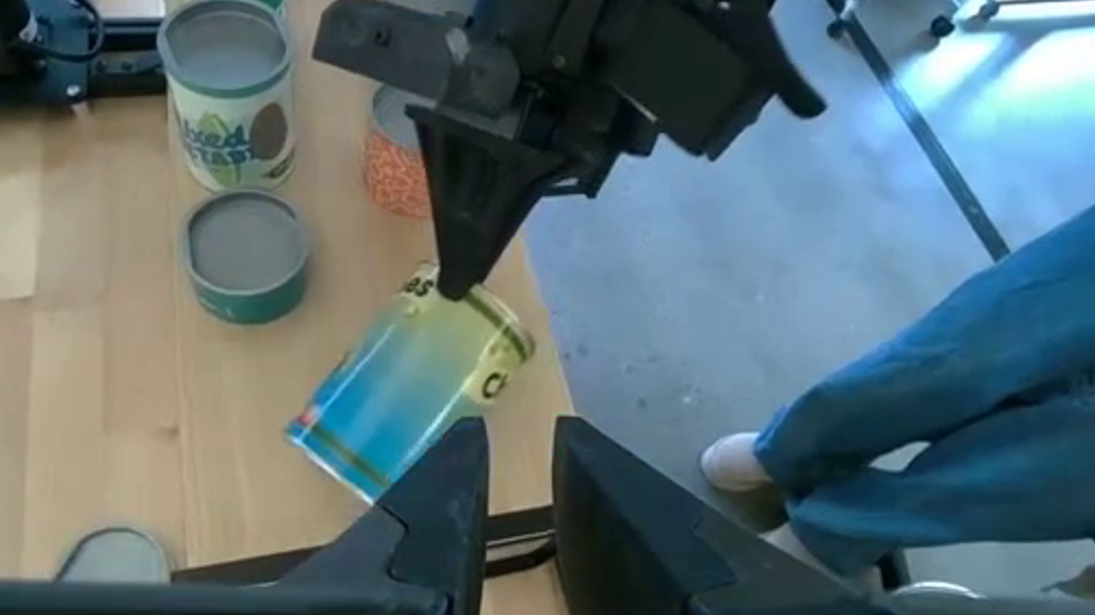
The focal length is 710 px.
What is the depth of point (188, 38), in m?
0.347
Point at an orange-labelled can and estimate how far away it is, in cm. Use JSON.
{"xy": [395, 164], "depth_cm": 38.4}
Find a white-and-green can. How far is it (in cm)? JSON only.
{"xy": [230, 86], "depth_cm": 33.5}
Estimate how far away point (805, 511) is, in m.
1.164
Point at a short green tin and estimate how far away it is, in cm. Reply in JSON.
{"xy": [247, 262], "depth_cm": 35.7}
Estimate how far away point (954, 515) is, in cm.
92.3
